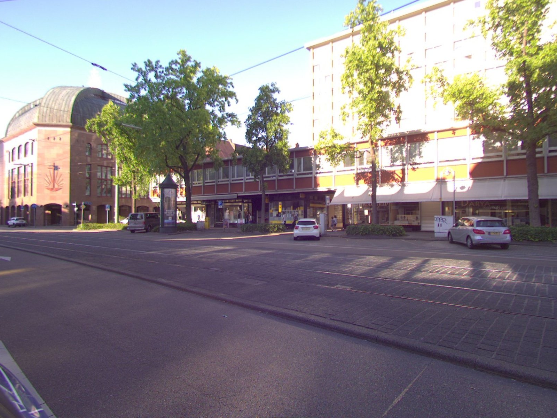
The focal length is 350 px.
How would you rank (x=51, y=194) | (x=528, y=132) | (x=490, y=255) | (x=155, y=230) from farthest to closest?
1. (x=51, y=194)
2. (x=155, y=230)
3. (x=528, y=132)
4. (x=490, y=255)

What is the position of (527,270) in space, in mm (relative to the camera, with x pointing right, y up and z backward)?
(6233, -1487, -8620)

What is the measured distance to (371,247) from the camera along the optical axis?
60.1ft

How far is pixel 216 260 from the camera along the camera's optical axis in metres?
11.1

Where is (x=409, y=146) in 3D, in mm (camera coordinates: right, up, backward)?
(10610, 4923, -27953)

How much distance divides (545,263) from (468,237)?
6618mm

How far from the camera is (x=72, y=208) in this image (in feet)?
189

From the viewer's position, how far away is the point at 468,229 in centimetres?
1731

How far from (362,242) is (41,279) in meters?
17.3

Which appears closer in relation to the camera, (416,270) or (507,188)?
(416,270)

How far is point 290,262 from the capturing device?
1009 cm

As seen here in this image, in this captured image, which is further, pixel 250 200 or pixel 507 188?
pixel 250 200

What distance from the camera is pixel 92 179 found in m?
60.5

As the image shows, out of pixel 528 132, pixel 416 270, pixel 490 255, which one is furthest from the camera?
pixel 528 132

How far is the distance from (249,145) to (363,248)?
16.3 metres

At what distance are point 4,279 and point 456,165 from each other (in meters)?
26.6

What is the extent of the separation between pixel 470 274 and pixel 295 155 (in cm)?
2775

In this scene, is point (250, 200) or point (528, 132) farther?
point (250, 200)

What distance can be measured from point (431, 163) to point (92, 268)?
81.3ft

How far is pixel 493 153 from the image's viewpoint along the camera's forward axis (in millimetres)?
24230

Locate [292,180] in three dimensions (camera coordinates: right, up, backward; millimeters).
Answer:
(1485, 2778, -34834)

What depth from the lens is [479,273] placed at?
8090mm

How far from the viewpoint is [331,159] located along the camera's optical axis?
26.3 metres
